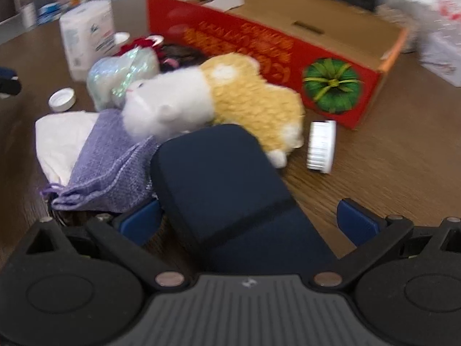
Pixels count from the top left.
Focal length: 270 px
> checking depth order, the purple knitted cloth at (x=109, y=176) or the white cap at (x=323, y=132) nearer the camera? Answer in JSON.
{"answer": "purple knitted cloth"}
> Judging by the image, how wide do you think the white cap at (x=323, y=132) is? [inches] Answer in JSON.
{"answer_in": 0.7}
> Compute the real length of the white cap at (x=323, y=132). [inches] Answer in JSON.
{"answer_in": 1.4}
